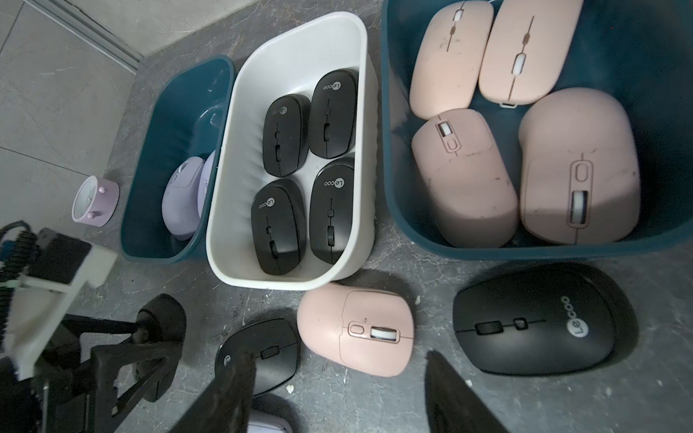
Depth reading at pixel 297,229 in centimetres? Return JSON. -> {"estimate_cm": 27.2}
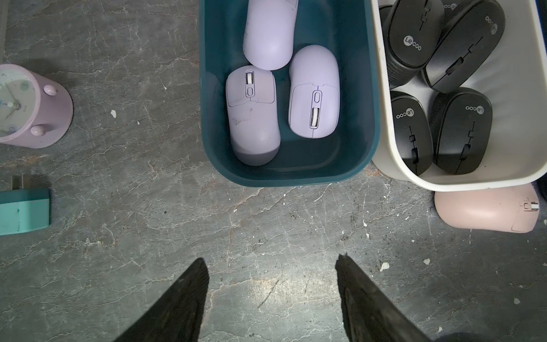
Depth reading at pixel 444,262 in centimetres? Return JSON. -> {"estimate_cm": 23.0}
